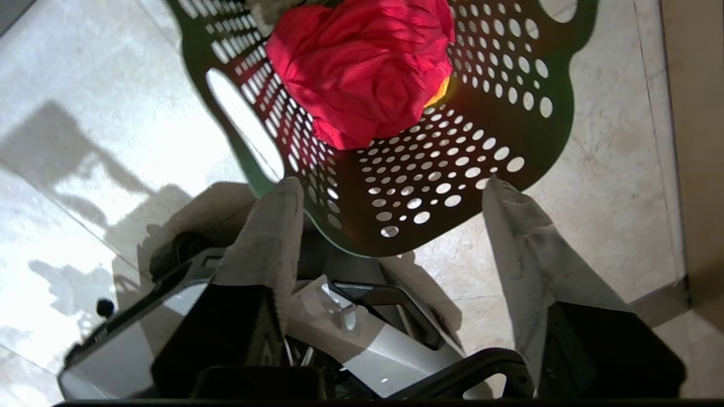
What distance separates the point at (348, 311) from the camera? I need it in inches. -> Around 20.6 in
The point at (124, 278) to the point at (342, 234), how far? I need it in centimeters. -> Around 51.5 cm
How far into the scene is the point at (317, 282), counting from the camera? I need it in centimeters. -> Around 49.6 cm
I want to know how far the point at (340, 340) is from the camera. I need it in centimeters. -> Around 51.3 cm
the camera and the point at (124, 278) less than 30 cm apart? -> No
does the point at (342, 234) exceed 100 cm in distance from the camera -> No
